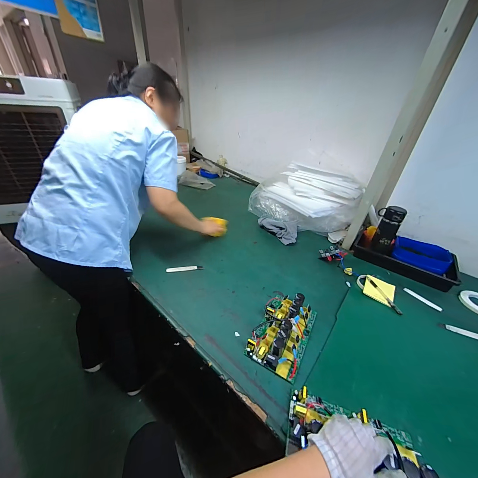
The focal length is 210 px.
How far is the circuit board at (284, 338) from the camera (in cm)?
60.0
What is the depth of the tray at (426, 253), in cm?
89.1
